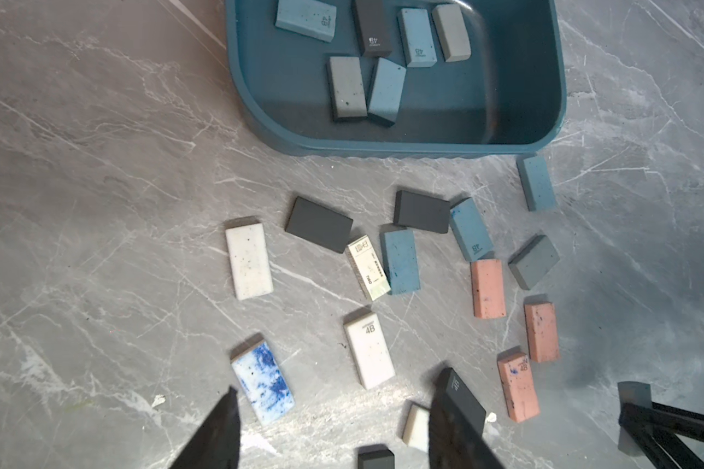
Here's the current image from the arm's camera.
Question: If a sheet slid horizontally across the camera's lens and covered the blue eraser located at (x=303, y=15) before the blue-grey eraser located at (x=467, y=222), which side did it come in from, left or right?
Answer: Left

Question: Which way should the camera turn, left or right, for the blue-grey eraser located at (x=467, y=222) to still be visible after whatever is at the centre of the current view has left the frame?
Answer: Right

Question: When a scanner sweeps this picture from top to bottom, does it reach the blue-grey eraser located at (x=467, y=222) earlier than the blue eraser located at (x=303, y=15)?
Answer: No

